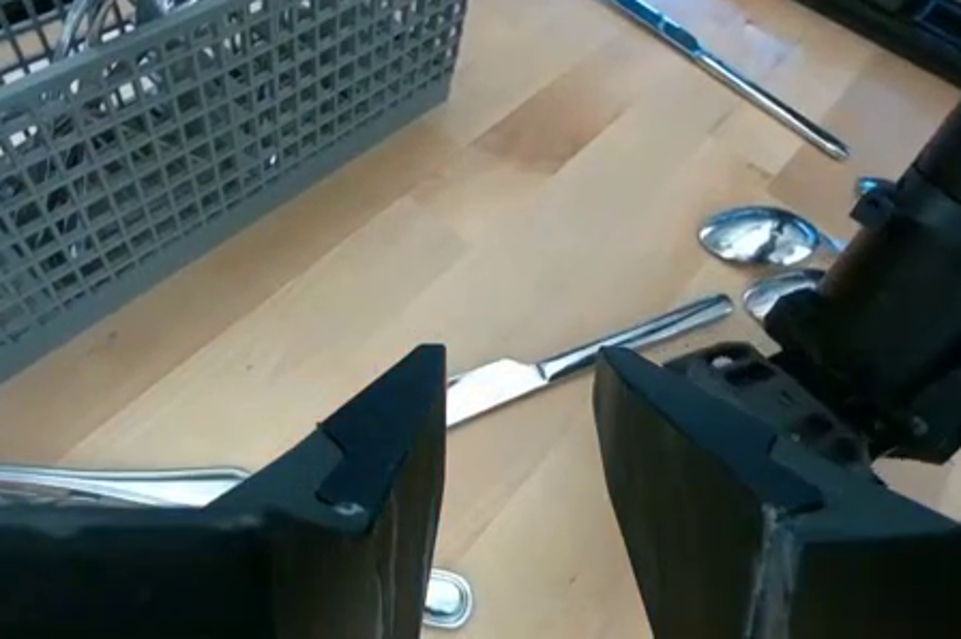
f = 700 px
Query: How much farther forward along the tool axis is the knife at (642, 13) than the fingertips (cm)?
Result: 41.5 cm.
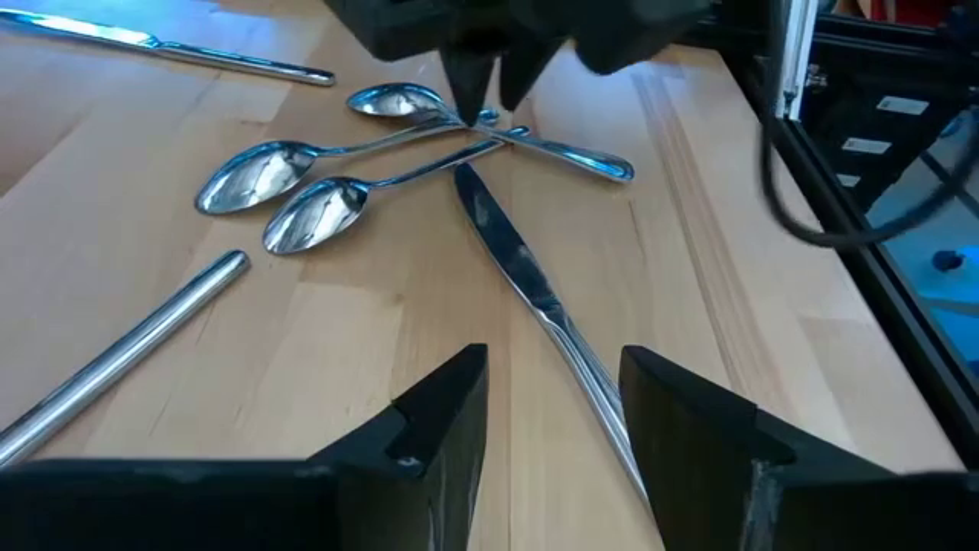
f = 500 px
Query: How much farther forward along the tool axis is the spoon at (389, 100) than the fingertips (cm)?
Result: 22.6 cm.
